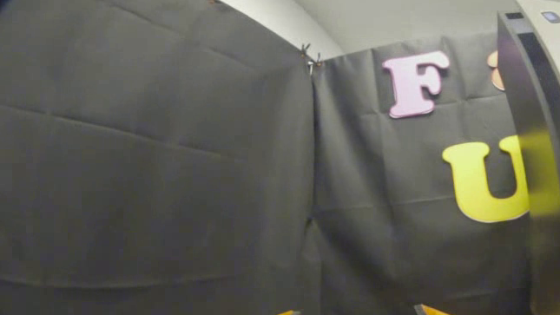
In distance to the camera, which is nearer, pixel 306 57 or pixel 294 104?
pixel 294 104

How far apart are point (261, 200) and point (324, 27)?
96.66 inches

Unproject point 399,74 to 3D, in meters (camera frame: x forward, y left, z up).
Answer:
(1.076, -0.499, 0.424)

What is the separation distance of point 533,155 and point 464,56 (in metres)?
0.730

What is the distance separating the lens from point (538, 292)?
369mm

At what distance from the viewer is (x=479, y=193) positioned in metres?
0.722

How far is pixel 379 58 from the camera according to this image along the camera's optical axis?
1175 mm

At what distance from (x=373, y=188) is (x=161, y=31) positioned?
961 millimetres

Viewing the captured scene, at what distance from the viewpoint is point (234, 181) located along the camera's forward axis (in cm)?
86.7

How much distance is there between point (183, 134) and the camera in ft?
2.475

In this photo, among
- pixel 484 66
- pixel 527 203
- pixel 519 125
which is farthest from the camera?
pixel 484 66

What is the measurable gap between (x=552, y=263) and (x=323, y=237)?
2.684ft

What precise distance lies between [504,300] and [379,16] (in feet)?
9.078

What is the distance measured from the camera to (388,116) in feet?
3.400

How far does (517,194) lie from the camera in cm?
63.3

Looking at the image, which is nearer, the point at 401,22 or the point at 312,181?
the point at 312,181

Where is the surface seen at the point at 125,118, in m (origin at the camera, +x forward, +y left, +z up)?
(0.616, 0.397, 0.112)

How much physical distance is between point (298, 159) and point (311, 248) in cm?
41.2

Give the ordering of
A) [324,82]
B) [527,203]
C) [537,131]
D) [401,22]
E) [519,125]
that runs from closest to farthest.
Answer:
[537,131]
[519,125]
[527,203]
[324,82]
[401,22]

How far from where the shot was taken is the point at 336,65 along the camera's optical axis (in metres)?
1.309

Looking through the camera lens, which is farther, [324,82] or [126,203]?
[324,82]

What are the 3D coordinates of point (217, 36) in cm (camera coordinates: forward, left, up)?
(91.7, 25.6, 49.2)

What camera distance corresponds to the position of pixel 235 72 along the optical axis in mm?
973
